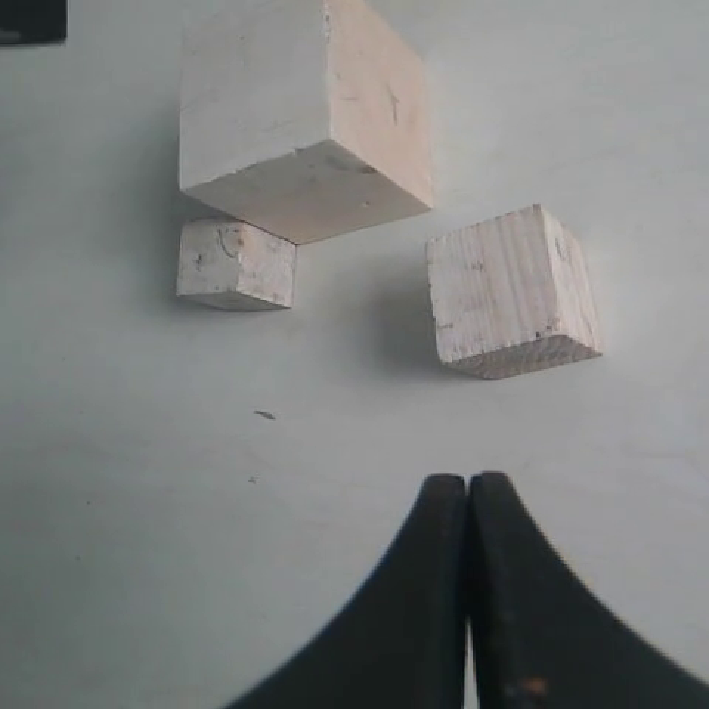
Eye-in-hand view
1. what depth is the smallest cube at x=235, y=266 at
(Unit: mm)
The depth is 345mm.
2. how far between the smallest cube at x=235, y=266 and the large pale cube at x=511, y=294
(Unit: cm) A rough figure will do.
Straight line: 15cm.
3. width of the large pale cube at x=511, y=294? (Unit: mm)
That'd be about 64mm.
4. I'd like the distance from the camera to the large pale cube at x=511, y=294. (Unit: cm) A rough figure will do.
Approximately 26cm.
